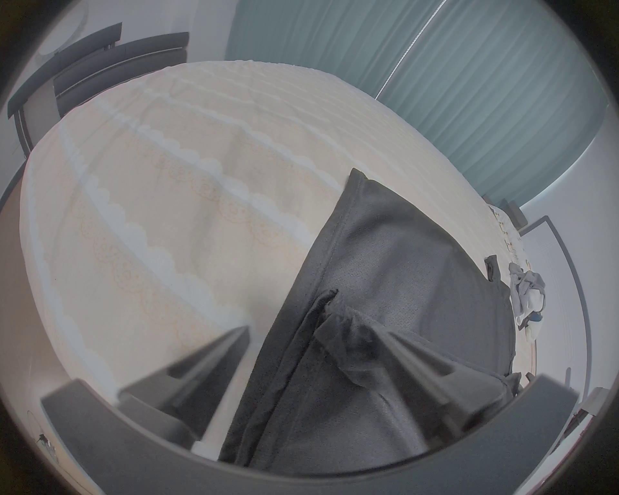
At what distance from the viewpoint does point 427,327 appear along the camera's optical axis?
12.4cm

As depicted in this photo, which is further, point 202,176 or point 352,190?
point 352,190

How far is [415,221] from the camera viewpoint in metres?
0.182

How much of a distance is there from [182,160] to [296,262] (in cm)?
13.2

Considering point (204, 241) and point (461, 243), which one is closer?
point (204, 241)

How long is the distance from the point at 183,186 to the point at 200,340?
0.107 meters

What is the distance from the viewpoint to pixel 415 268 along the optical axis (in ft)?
0.489

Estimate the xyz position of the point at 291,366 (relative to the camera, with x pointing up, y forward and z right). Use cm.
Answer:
(-6.6, 8.1, -1.0)

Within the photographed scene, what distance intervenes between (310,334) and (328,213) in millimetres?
100

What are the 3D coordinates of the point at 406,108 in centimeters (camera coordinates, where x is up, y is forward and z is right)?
(110.0, 96.2, 77.2)

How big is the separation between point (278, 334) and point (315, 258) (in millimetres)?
56

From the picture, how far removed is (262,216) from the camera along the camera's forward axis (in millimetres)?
121

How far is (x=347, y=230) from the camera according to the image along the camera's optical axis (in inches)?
5.31

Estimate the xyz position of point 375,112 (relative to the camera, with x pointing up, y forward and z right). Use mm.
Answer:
(503, 494, 247)

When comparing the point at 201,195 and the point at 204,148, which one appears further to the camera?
the point at 204,148

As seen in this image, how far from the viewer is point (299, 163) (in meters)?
0.164

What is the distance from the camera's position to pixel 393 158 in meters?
0.285

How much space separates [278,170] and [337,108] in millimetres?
322

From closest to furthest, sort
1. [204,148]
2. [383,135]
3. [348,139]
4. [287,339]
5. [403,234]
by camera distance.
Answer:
[287,339] < [204,148] < [403,234] < [348,139] < [383,135]

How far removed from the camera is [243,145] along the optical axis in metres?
0.146

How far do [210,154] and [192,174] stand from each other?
0.030m

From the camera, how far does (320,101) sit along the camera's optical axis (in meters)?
0.309

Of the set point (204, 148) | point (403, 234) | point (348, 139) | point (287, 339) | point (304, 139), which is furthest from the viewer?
point (348, 139)
